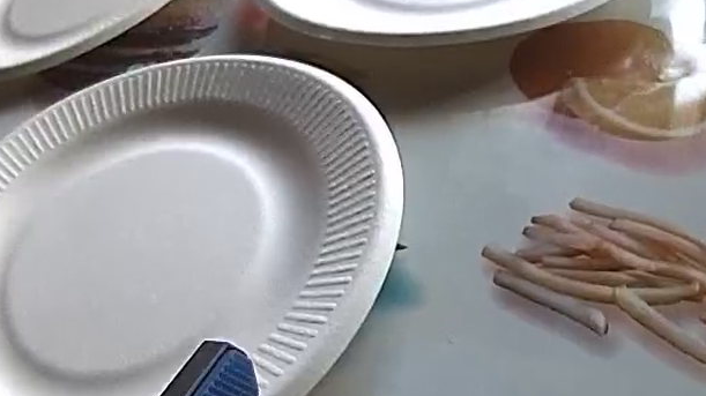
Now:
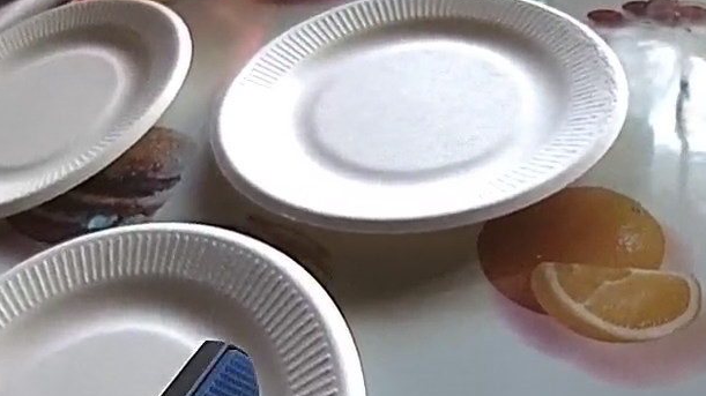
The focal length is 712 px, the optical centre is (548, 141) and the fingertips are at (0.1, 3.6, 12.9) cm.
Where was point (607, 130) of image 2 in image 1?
out of view
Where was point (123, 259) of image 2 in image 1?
[160, 89]
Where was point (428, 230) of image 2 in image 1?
[464, 42]
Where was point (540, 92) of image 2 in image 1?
out of view
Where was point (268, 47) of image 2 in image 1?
out of view
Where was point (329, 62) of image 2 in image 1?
out of view
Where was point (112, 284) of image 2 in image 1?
[149, 112]
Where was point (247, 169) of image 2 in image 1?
[287, 5]
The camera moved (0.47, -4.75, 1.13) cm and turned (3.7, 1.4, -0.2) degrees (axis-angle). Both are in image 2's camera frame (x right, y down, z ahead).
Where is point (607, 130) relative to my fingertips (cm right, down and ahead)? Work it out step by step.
In image 1: out of view, so can't triangulate
Estimated depth ≈ 27.1 cm
Right of the camera = (x − centre x) × depth / focal length = (607 − 548) × 27.1 / 712 = 2.2 cm
Down from the camera = (y − centre y) × depth / focal length = (130 − 141) × 27.1 / 712 = -0.4 cm
Offset = (right, down, depth) − fingertips = (2.2, -0.4, 27.1) − (0.1, 3.6, 12.9) = (2.1, -4.0, 14.2) cm
Between the fingers? no
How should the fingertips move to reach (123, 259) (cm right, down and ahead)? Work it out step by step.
In image 1: (160, 89)
Lens distortion: too large to triangulate
Estimated depth ≈ 22.1 cm
Right of the camera ≈ -15.3 cm
Down from the camera ≈ 4.2 cm
Offset = (right, down, depth) − fingertips = (-15.3, 4.2, 22.1) − (0.1, 3.6, 12.9) = (-15.4, 0.6, 9.2) cm
Between the fingers? no
